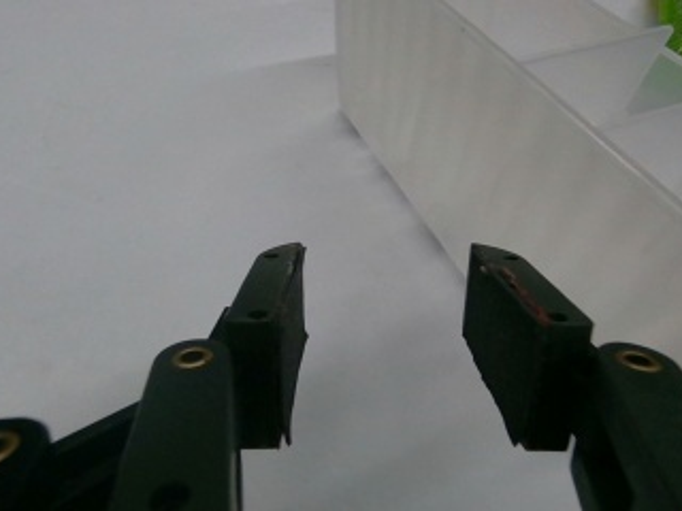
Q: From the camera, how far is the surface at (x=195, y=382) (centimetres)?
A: 6.5 cm
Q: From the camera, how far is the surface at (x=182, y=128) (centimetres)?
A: 23.5 cm
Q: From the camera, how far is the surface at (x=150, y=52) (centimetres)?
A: 27.6 cm
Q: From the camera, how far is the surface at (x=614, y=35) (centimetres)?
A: 22.2 cm
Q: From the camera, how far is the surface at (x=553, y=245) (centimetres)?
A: 12.5 cm
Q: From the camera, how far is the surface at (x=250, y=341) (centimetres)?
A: 7.4 cm
